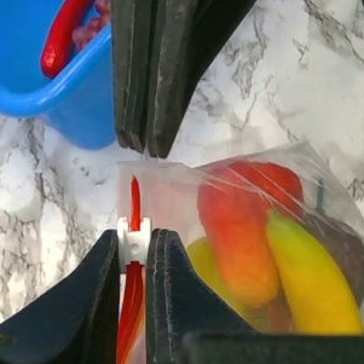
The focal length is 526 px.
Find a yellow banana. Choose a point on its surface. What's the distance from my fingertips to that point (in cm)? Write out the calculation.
Where the fingertips would meet: at (137, 242), depth ≈ 14.9 cm
Yellow banana: at (305, 273), depth ≈ 26.2 cm
Forward = object depth - fingertip depth = 26.2 - 14.9 = 11.3 cm
Right of the fingertips ≈ 7.8 cm
Down from the fingertips ≈ 3.0 cm
Straight-line distance = √(forward² + right² + down²) = √(11.3² + 7.8² + 3.0²) = 14.1 cm
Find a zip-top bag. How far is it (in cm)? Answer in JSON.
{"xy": [335, 197], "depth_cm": 39.0}
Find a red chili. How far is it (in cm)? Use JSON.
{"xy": [69, 26], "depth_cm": 52.6}
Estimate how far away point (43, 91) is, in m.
0.355
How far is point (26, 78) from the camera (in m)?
0.541
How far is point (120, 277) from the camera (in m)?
0.132
